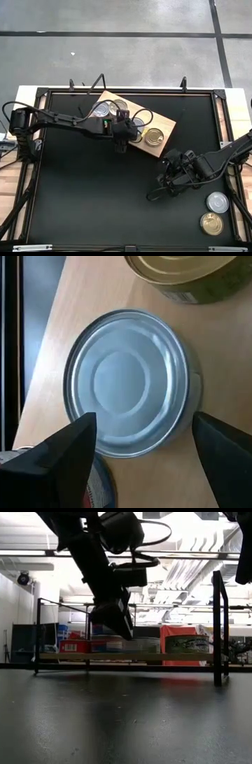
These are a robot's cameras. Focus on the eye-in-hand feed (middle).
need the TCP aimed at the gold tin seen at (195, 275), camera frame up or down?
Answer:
up
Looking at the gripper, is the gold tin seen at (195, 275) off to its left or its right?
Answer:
right
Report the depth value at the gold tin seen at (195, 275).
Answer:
11.3 cm
